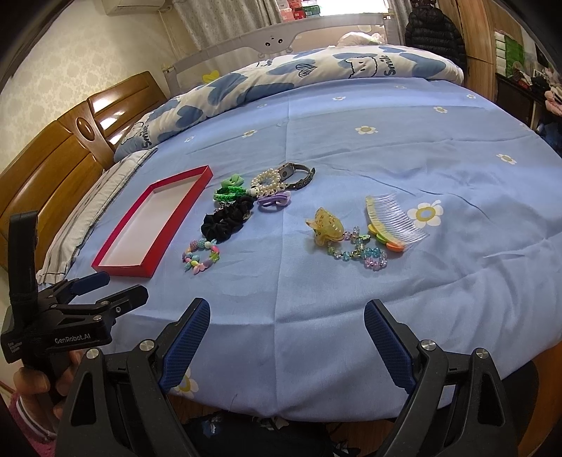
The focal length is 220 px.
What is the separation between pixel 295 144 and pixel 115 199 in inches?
22.46

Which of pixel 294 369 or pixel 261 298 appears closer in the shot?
pixel 294 369

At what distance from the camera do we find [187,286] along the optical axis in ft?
0.780

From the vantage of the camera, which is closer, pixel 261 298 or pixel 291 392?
pixel 291 392

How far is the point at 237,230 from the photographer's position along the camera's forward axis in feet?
0.986

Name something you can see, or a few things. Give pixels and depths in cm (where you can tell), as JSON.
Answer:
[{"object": "wooden headboard", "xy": [53, 165]}, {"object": "crystal bead bracelet", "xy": [358, 253]}, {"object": "empty red box", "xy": [121, 264]}, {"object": "colourful bead bracelet", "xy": [201, 255]}, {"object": "black scrunchie", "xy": [225, 220], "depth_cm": 29.8}, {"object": "clear comb", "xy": [397, 221]}]

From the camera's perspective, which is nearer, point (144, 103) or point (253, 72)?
point (253, 72)

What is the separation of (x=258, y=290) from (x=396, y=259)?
0.492 feet

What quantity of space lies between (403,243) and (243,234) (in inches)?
8.01

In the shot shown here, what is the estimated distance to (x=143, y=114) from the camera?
3.755 feet

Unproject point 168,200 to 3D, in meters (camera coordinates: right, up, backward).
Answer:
(-0.255, 0.088, -0.417)

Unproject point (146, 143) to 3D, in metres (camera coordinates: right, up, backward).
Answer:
(-0.715, 0.505, -0.860)

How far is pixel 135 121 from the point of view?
40.19 inches

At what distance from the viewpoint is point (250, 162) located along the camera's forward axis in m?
0.462

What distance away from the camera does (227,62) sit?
1.229 meters

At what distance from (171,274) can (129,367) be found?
0.223 m

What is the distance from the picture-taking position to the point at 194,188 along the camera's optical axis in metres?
0.390

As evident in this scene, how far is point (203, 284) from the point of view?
236 mm
